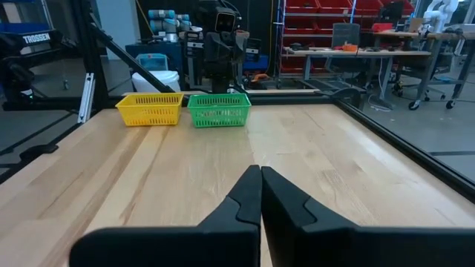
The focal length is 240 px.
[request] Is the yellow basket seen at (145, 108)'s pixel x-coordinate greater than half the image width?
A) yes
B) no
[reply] B
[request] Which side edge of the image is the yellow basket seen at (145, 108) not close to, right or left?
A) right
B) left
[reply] A
